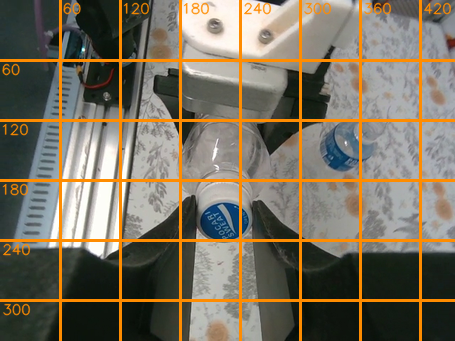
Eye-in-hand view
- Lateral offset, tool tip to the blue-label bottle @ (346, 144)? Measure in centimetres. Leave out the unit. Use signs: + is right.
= +16.0
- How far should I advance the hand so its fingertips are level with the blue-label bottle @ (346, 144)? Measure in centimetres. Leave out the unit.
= 18.9
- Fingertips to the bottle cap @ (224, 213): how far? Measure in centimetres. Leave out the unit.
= 1.0
